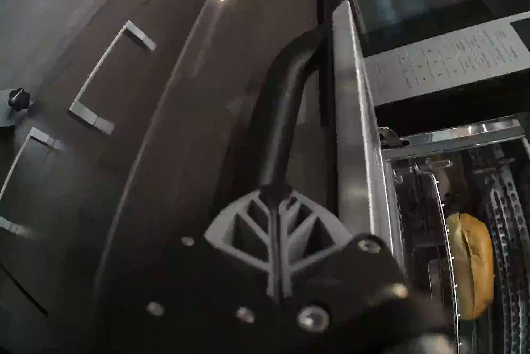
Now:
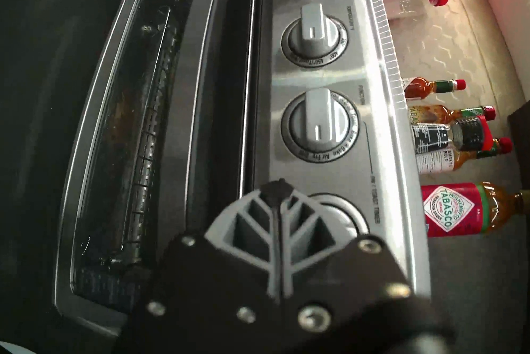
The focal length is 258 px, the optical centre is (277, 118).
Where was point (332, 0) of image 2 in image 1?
out of view
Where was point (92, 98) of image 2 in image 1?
hidden
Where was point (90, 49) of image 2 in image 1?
hidden
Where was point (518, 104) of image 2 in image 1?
out of view
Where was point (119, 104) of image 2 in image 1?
hidden
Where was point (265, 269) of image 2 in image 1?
on the gripper
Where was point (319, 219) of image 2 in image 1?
on the gripper
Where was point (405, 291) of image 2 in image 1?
on the gripper
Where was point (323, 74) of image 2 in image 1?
out of view
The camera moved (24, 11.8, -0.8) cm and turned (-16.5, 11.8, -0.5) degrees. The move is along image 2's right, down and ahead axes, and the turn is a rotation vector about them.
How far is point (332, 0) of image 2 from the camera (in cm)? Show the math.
In image 1: out of view, so can't triangulate
Estimated depth ≈ 19.7 cm
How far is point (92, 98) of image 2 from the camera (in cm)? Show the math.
In image 1: hidden, so can't triangulate
Estimated depth ≈ 25.3 cm
